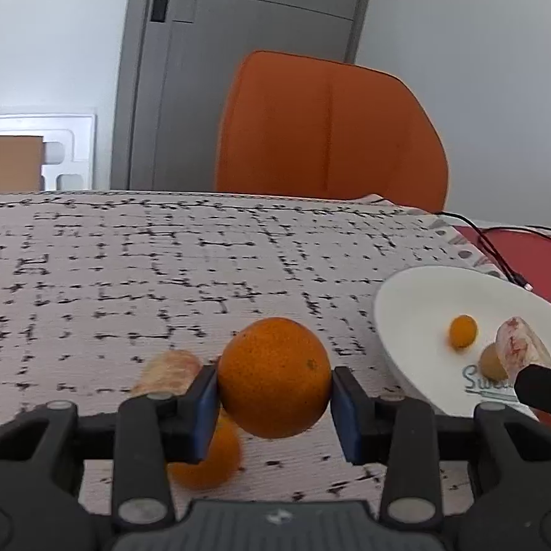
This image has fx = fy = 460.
Hey, how wide's the round orange near (273, 369) in cm? Number only. Answer: 3.4
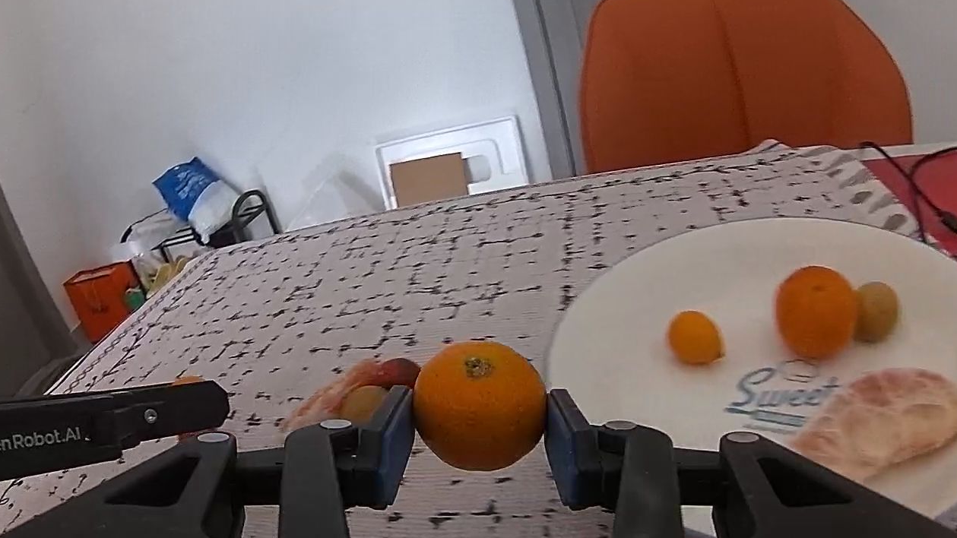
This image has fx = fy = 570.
Hey, how wide's the small orange fruit near (476, 401) in cm? Number only. Answer: 3.0
